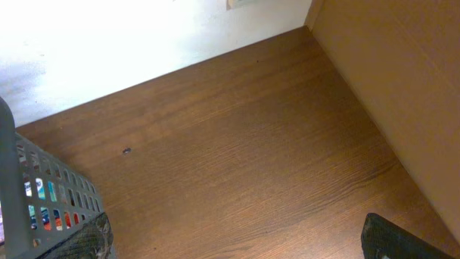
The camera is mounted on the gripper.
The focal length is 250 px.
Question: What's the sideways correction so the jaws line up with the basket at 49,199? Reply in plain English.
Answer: Taken left-right from the claw, the basket at 49,199 is located 217 mm left.

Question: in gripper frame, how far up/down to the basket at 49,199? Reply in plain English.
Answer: For the arm to point straight at the basket at 49,199, its up/down shift in the gripper frame is 111 mm down.

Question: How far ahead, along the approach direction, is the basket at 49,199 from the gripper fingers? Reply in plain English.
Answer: Along where the gripper points, the separation between its tips and the basket at 49,199 is 150 mm.

